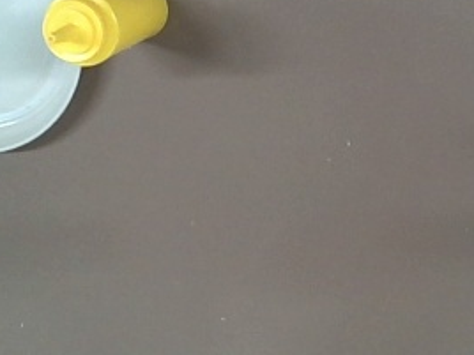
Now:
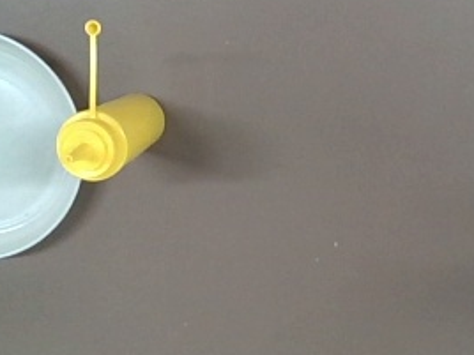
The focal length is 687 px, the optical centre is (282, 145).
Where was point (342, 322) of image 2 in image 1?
[353, 225]
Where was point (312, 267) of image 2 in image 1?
[322, 167]
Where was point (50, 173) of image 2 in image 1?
[49, 65]
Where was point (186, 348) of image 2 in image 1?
[193, 248]
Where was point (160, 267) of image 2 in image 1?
[165, 164]
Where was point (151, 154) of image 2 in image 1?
[153, 45]
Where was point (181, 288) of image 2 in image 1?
[187, 187]
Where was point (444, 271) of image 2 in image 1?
[463, 174]
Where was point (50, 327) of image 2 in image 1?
[55, 223]
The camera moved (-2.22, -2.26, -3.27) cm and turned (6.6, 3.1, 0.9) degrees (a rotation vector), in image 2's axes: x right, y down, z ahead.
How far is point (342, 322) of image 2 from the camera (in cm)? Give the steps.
In image 1: (353, 225)
Lens distortion: small
Corrected for the turn = (353, 225) rotated by (-6.6, -3.1, -0.9) degrees = (319, 305)
Parallax in x = 319 − 342 = -23 px
Pixels from centre = 319 − 282 = 37 px
Depth = (focal length × move right − pixels from centre × move ahead) ÷ parallax = (687 × (-2.22) − 37 × (-3.27)) ÷ (-23) = (-1525.14 − (-120.99)) ÷ (-23) = -1404.15 ÷ (-23) = 61.1 cm
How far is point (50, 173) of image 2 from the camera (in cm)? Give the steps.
In image 1: (49, 65)
Lens distortion: small
Corrected for the turn = (49, 65) rotated by (-6.6, -3.1, -0.9) degrees = (8, 148)
Parallax in x = 8 − 50 = -42 px
Pixels from centre = 8 − 282 = -274 px
Depth = (focal length × move right − pixels from centre × move ahead) ÷ parallax = (687 × (-2.22) − (-274) × (-3.27)) ÷ (-42) = (-1525.14 − 895.98) ÷ (-42) = -2421.12 ÷ (-42) = 57.6 cm
